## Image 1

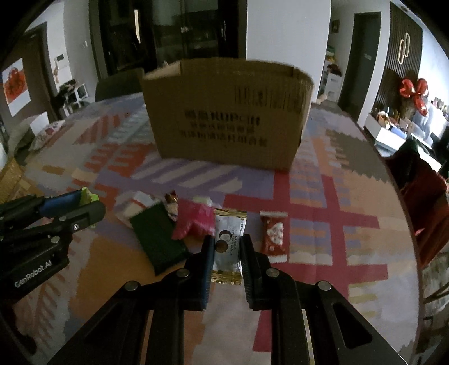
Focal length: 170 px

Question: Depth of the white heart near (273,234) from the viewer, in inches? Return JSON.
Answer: {"estimate_in": 7.4}

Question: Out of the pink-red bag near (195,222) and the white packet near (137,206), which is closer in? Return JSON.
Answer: {"estimate": "pink-red bag"}

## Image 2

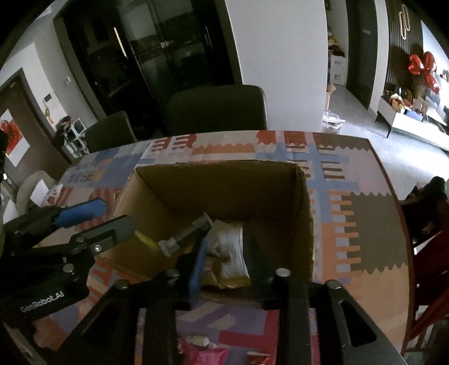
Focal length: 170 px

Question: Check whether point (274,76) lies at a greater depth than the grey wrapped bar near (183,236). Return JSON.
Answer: {"estimate": true}

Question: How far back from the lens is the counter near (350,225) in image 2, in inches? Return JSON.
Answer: {"estimate_in": 10.6}

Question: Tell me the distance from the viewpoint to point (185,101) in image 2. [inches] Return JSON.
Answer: {"estimate_in": 21.7}

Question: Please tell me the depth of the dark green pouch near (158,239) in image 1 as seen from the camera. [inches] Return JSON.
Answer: {"estimate_in": 7.5}

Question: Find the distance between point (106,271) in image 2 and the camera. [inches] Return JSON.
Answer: {"estimate_in": 12.0}

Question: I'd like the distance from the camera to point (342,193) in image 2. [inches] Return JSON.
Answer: {"estimate_in": 12.3}

